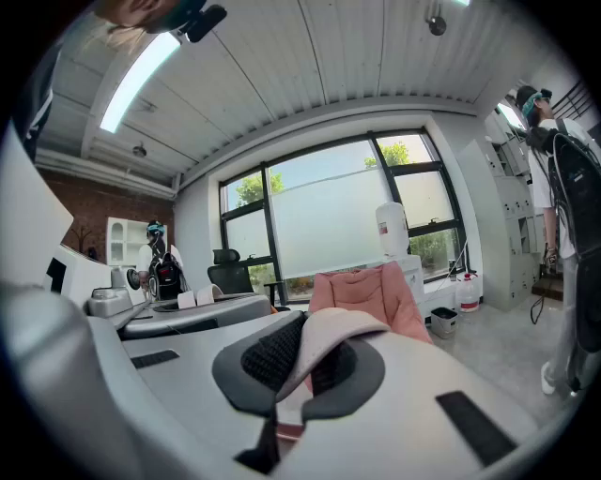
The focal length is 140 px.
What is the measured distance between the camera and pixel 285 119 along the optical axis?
1639 mm

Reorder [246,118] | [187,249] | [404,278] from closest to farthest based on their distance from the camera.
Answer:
[404,278] → [246,118] → [187,249]

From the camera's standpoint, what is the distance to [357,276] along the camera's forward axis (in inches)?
40.06

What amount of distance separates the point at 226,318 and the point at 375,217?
77.95 inches

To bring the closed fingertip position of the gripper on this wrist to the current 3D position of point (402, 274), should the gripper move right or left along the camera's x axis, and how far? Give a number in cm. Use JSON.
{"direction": "right", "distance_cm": 66.8}

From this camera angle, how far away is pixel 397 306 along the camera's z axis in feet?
2.397

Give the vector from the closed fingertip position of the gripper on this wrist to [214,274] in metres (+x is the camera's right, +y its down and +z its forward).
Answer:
(-0.879, 0.267, 1.153)

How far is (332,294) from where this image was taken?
1033mm

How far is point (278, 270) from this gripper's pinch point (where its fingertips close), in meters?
1.908

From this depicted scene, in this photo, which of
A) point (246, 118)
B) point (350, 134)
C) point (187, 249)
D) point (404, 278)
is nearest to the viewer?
point (404, 278)

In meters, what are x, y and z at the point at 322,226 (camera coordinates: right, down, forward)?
(0.251, -0.211, 1.920)

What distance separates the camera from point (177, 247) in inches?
87.39

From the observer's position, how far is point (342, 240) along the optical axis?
1851 millimetres

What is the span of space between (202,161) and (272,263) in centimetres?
221.6

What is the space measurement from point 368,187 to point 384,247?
38.92 inches

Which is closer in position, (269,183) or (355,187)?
(355,187)

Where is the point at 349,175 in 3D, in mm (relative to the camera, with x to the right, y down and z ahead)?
(644, -937, 1859)

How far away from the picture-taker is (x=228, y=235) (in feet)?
7.443

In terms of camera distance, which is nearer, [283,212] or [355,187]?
[355,187]

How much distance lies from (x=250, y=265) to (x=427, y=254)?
8.562ft

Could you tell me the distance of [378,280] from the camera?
0.945m

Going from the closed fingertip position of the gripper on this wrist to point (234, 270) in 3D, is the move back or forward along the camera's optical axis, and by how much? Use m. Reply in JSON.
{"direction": "forward", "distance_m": 1.403}

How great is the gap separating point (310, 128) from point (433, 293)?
2.559m

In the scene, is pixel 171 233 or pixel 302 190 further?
pixel 171 233

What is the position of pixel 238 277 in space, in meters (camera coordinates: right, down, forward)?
(-0.752, 0.401, 1.514)

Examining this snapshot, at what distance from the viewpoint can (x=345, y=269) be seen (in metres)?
1.833

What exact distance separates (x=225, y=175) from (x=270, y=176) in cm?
88.3
